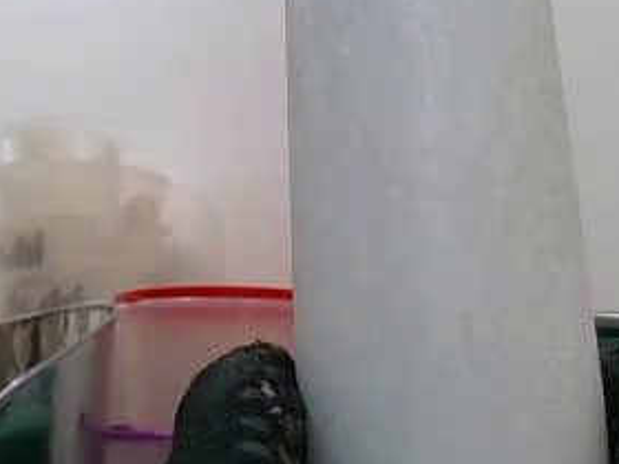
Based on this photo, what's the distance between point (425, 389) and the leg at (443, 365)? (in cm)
0.3 cm

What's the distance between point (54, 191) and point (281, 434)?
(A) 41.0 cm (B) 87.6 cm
(B) 87.6 cm

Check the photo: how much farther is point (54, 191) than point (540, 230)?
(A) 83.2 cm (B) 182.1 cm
(A) 83.2 cm

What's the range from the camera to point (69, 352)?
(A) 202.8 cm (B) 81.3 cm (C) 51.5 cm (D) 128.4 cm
(C) 51.5 cm

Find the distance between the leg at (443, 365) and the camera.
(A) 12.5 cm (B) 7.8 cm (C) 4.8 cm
(B) 7.8 cm

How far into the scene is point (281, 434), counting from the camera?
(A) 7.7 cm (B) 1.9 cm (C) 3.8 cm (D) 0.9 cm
(A) 7.7 cm

